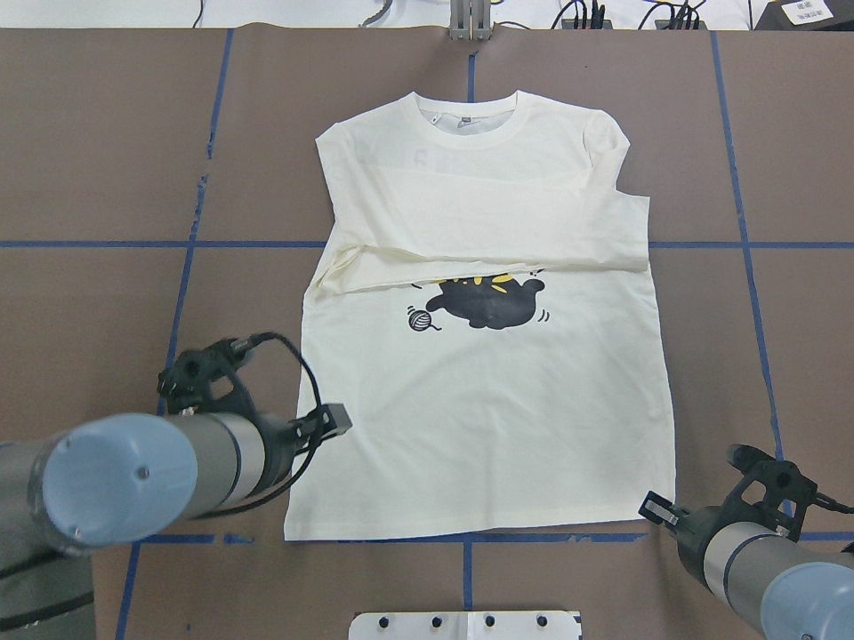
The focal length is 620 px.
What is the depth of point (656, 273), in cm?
89.0
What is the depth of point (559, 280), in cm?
87.7
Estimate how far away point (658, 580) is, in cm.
74.2
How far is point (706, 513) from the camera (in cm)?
59.0
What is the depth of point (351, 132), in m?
0.962
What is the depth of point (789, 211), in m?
0.928
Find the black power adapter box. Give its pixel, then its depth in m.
(821, 15), 1.118 m
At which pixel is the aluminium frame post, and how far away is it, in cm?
(470, 20), 99.0 cm
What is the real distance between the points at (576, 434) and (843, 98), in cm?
71.2
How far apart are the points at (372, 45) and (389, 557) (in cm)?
79.4
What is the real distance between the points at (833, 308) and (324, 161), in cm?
76.9
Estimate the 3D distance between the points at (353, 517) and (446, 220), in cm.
42.5
